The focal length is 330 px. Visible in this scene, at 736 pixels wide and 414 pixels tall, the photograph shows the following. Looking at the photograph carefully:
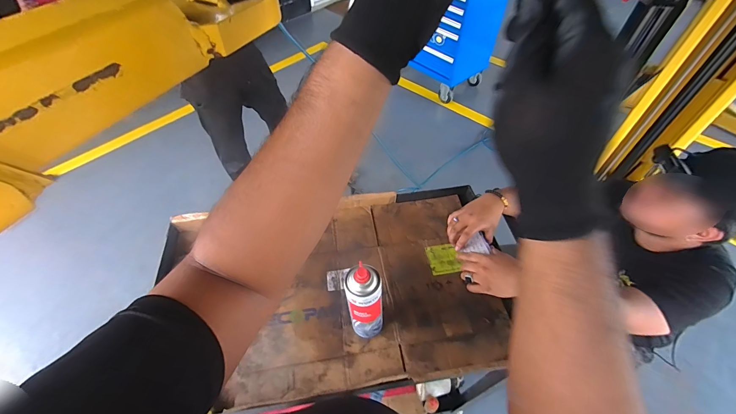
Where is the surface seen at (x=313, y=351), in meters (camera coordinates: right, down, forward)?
(-0.113, 0.301, 0.684)

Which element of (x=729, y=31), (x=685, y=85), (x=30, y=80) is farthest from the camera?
(x=685, y=85)

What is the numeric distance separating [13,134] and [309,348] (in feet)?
2.01

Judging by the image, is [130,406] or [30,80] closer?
[30,80]

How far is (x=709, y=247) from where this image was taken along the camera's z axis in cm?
79.0

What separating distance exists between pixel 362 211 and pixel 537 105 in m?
0.73

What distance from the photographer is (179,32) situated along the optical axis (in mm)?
246

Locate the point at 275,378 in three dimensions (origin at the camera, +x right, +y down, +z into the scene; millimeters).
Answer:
(-183, 340, 652)

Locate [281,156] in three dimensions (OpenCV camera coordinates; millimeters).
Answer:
(-66, -38, 249)

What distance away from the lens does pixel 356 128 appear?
0.25 meters

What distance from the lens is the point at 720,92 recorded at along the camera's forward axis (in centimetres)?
142.2

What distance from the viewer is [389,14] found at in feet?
0.68

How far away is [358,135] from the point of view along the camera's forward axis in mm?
257

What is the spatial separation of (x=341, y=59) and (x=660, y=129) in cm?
202.6

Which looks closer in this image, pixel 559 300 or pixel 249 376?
pixel 559 300

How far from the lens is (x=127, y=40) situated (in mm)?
218

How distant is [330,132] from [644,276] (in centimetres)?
103.5

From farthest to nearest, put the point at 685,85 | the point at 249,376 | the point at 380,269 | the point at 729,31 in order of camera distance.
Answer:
the point at 685,85
the point at 729,31
the point at 380,269
the point at 249,376

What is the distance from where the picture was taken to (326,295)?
761mm

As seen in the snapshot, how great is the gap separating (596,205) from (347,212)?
1.68 metres

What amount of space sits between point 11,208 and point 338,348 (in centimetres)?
60.2

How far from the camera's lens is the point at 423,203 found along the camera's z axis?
36.05 inches

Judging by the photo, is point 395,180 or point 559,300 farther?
point 395,180
